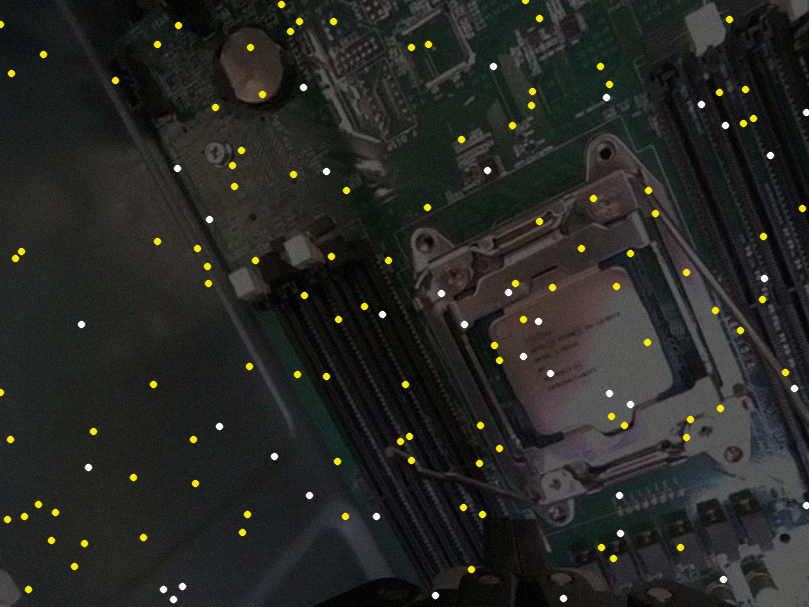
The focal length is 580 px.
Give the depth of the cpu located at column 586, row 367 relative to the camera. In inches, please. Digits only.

6.5

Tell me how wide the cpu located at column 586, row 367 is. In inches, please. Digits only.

1.7

